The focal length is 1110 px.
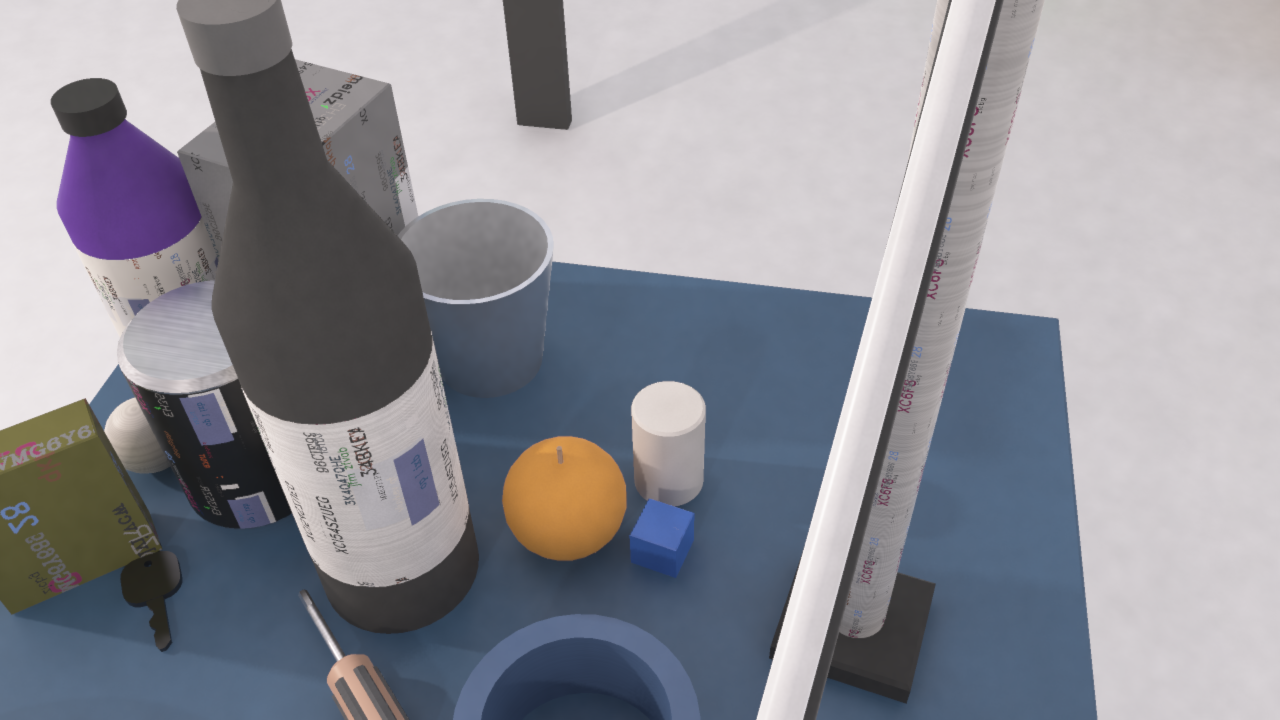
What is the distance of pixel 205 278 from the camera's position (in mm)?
584

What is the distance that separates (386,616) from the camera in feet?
1.681

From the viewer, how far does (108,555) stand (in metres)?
0.542

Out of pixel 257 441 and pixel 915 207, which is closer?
pixel 915 207

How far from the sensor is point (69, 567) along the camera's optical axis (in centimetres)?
53.4

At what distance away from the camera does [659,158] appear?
7.461ft

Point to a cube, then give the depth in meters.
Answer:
(662, 537), 0.529 meters

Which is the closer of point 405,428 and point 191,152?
point 405,428

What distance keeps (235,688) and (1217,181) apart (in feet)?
7.186

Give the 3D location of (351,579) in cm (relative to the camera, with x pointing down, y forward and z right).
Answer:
(9.7, 49.2, -12.8)

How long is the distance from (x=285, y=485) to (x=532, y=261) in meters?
0.213

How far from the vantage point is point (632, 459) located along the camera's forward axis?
594 millimetres

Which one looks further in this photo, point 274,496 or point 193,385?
point 274,496

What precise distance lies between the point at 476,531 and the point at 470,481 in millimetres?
33

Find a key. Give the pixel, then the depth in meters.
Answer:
(153, 589), 0.539 meters

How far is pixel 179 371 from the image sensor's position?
0.493 m

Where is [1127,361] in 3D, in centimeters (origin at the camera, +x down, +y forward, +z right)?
(0.2, 184.7, 81.0)

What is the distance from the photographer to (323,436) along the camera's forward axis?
0.421 meters

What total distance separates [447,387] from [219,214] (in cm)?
15.5
